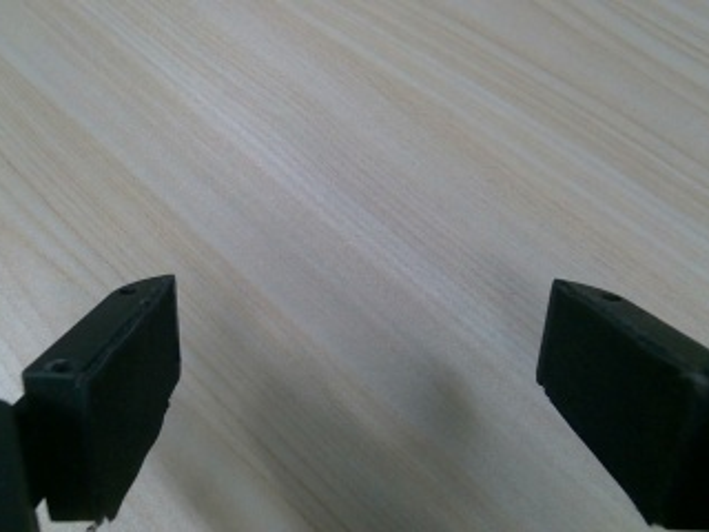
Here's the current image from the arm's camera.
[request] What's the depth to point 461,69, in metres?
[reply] 0.163 metres
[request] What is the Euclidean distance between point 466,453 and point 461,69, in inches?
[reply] 4.7 inches
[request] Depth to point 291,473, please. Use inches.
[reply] 4.6 inches
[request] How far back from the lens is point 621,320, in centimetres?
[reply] 7.9 centimetres
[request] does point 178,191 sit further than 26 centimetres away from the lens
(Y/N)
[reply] N
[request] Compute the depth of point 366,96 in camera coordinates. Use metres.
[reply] 0.156 metres
